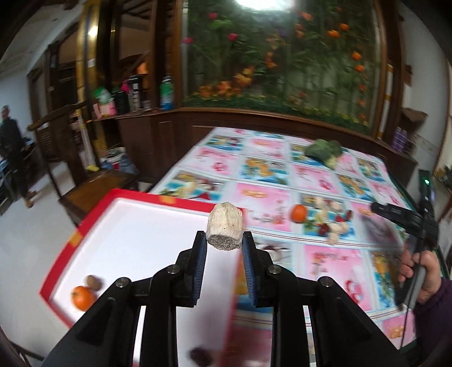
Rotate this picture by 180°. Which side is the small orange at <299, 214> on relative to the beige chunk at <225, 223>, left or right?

Left

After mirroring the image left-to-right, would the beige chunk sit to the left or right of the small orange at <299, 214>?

Right

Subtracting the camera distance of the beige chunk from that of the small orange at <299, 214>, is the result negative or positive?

Positive

